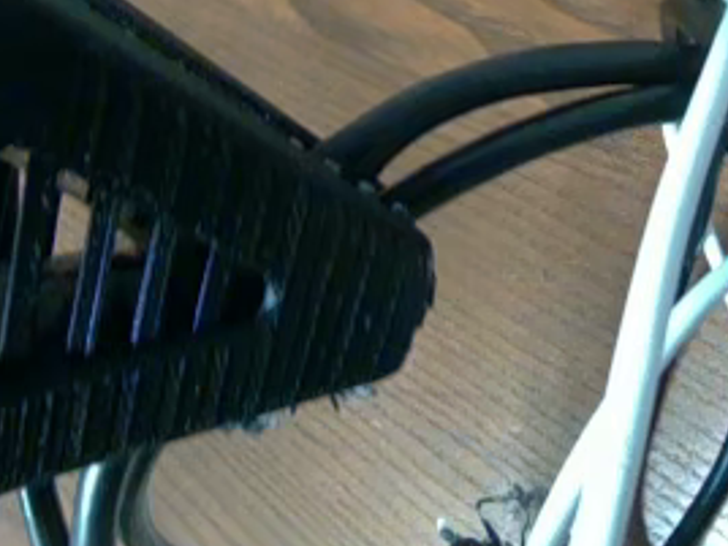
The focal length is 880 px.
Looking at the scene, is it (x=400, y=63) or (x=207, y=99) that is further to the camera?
(x=400, y=63)

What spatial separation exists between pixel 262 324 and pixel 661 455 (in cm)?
12.0

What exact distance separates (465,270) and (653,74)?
0.375 feet

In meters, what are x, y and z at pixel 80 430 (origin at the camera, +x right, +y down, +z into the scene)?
(-0.022, 0.012, 0.073)

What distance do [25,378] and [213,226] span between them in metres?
0.018

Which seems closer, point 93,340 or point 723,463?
point 93,340

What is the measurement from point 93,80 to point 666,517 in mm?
144

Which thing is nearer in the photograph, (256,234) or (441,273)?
(256,234)

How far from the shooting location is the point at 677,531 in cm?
16.1

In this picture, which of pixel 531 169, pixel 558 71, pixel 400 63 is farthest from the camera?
pixel 400 63

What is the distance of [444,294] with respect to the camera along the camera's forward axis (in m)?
0.208

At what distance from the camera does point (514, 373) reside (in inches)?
7.61

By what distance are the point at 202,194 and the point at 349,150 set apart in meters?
0.018

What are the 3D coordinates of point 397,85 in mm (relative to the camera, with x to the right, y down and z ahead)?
(9, -47, 222)

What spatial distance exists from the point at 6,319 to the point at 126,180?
14mm

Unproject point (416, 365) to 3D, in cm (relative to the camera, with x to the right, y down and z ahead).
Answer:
(1.3, 2.2, 21.2)

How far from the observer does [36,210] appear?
66 millimetres

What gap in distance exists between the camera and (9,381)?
2.74 inches

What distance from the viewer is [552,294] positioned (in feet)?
0.618

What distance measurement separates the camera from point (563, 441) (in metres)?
0.184

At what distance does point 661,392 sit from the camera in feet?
0.557

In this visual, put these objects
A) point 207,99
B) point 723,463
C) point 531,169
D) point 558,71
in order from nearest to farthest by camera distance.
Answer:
1. point 207,99
2. point 558,71
3. point 723,463
4. point 531,169

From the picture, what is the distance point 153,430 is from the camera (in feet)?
0.247
